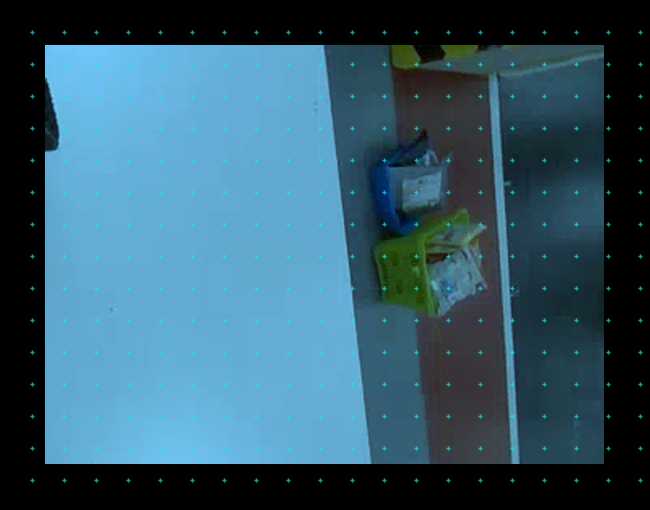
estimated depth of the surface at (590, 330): 14 ft
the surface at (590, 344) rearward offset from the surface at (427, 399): 6 ft
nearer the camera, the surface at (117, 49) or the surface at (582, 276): the surface at (117, 49)
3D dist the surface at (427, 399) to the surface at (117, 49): 7 ft
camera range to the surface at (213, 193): 1 ft
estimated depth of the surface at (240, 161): 1 ft
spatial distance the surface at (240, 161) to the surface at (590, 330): 14 ft
